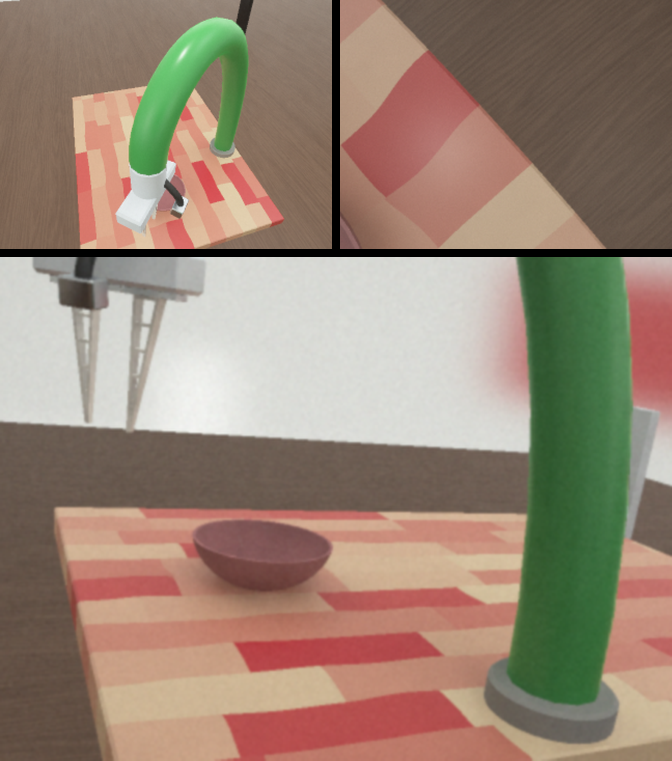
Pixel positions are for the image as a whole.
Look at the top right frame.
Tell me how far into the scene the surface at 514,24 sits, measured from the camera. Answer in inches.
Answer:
33.5 inches
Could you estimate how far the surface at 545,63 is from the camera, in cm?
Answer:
85.7 centimeters
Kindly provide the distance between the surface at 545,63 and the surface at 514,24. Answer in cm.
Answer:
12.2 centimeters
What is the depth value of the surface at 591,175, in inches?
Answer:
34.1 inches
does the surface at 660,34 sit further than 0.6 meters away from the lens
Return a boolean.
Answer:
true
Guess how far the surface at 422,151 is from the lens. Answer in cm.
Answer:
22.5 centimeters
